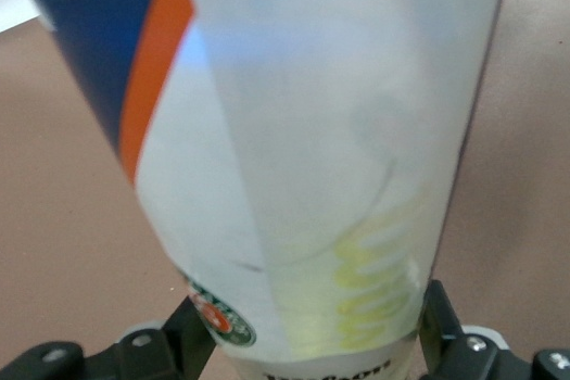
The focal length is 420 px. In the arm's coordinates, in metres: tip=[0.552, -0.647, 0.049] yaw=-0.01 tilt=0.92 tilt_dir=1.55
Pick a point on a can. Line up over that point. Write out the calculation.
Can: at (323, 138)
Where the gripper would land: (325, 362)
Gap right in the picture ~ 0.006 m
Gap up in the picture ~ -0.025 m (measured parallel to the ground, though from here the point appears above the landing spot)
Picture right, in the arm's axes = (cos(yaw), sin(yaw)) = (cos(-0.01), sin(-0.01)) = (1.000, -0.010)
Picture up, in the arm's axes = (-sin(yaw), cos(yaw)) = (0.010, 1.000)
Move = gap right * picture right + gap up * picture up = 0.006 * (1.000, -0.010) + (-0.025) * (0.010, 1.000) = (0.006, -0.025) m
Goal = tip + move = (0.552, -0.647) + (0.006, -0.025) = (0.558, -0.672) m
Length of the move = sqrt(0.006**2 + (-0.025)**2) = 0.026 m
Already lined up (within 0.02 m)? 0.026 >= 0.02, so no
